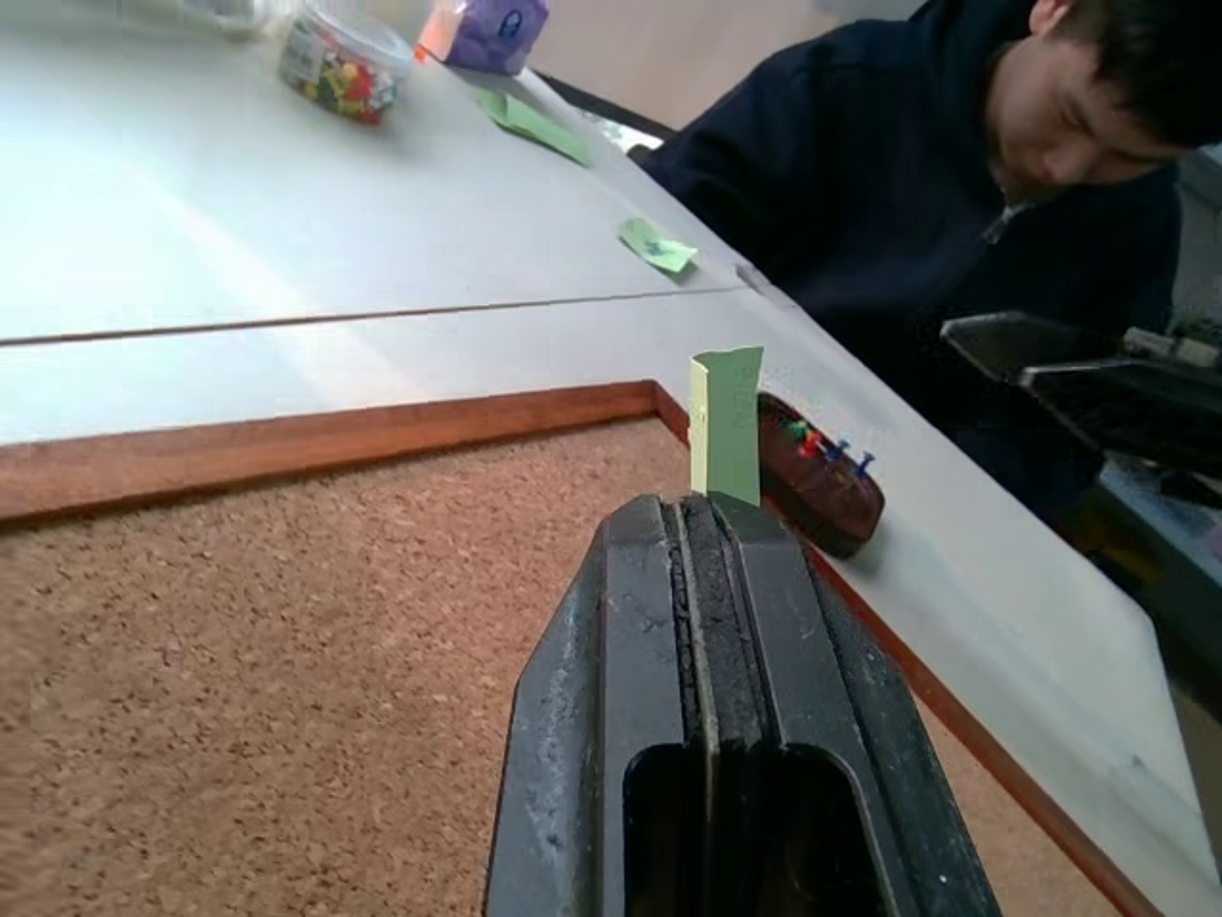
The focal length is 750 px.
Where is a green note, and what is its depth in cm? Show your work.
Pixel: (722, 438)
Endpoints: (690, 425), (757, 426)
Size in the image = √((757 - 690)² + (426 - 425)²) = 67 px
True size ≈ 1.1 cm
Depth = focal length · true size / size in the image = 750 · 1.1 / 67 = 12.3 cm
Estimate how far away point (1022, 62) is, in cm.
66.9
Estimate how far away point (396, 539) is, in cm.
18.6
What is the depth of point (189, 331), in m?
0.214
